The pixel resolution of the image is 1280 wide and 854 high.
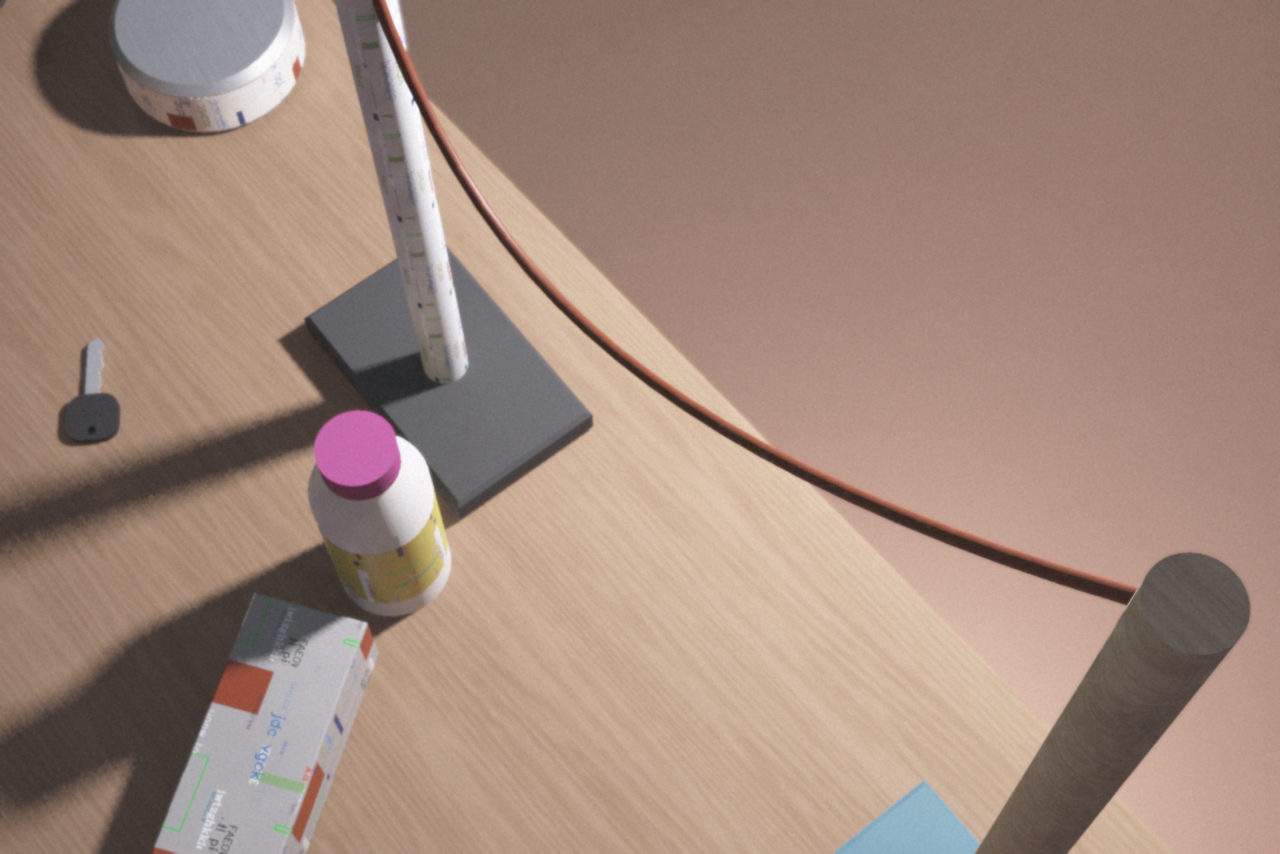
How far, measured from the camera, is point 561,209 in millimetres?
1593

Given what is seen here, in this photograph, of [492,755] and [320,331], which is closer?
[492,755]

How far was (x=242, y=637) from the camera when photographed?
2.390ft

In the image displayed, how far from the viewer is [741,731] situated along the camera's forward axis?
2.451 ft

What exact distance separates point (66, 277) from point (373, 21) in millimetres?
317

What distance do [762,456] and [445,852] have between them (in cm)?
28.0

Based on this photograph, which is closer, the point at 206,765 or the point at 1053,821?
the point at 1053,821

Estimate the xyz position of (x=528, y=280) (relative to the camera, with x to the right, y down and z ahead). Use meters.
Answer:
(-0.049, -0.065, 0.839)

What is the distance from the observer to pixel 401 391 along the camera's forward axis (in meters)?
0.798

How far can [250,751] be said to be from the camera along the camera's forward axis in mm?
709

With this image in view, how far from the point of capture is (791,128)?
1.626 meters

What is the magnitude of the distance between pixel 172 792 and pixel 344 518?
139 millimetres

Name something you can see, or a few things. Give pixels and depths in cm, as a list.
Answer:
- bottle [378, 515]: 69.3 cm

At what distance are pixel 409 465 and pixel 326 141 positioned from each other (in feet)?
0.766

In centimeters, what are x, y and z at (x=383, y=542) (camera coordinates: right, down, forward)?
(-9.5, 4.3, 70.3)

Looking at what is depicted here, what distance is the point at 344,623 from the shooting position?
0.731m

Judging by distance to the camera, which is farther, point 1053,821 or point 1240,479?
point 1240,479

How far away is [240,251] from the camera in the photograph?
84.7 centimetres
